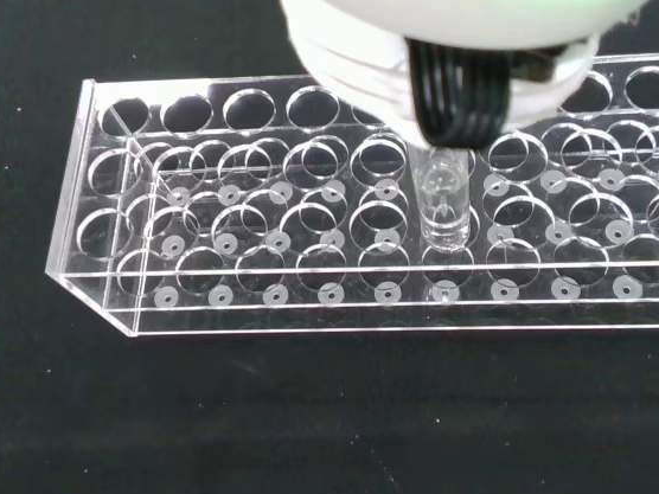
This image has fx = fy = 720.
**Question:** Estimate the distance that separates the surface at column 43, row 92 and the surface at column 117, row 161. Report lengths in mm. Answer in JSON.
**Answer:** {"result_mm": 108}

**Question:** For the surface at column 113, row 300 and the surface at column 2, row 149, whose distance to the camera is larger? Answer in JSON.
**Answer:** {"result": "surface at column 2, row 149"}

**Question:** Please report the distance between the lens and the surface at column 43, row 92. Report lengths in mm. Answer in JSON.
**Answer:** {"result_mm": 374}

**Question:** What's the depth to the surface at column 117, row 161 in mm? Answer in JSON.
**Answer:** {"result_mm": 297}

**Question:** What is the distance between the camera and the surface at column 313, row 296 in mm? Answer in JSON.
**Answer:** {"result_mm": 306}

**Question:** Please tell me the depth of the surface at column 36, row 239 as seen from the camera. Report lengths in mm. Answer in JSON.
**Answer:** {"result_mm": 340}

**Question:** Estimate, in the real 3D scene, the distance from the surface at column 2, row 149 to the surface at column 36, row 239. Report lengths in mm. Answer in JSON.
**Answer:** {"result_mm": 57}

